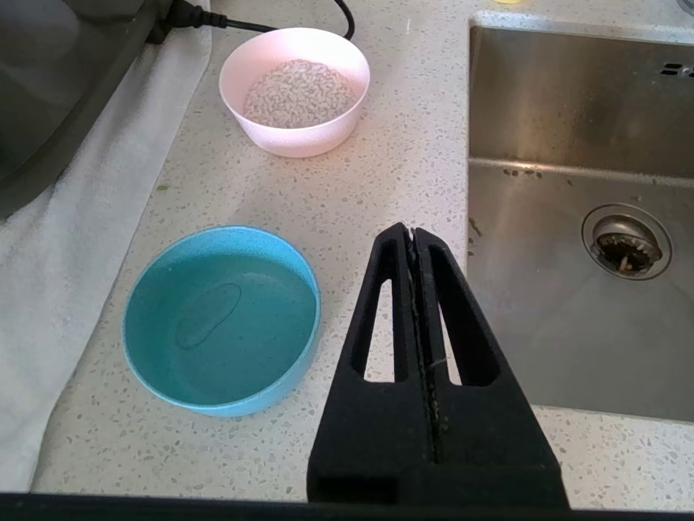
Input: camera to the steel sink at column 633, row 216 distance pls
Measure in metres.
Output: 0.508m.
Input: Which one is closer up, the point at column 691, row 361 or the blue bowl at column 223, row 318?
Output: The blue bowl at column 223, row 318.
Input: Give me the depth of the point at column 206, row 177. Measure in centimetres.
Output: 40.2cm.
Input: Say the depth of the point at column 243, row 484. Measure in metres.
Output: 0.283m.
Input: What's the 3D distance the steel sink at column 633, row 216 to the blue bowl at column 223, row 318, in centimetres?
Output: 45.1cm.
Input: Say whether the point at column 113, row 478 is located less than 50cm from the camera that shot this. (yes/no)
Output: Yes.
